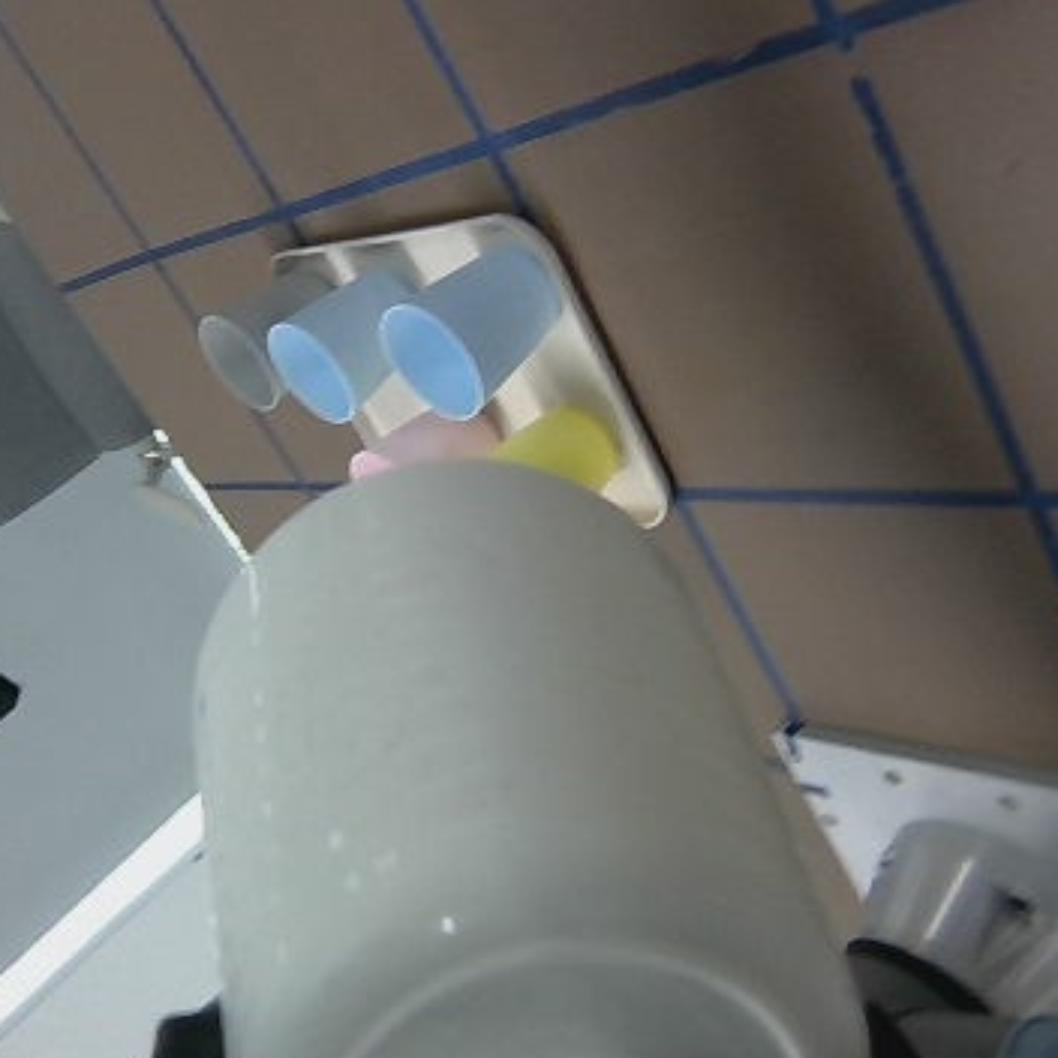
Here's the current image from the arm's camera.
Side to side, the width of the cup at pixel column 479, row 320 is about 6.3 centimeters.
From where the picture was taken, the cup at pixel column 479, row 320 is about 76.4 centimeters away.
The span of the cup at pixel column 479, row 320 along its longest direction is 10.3 centimeters.
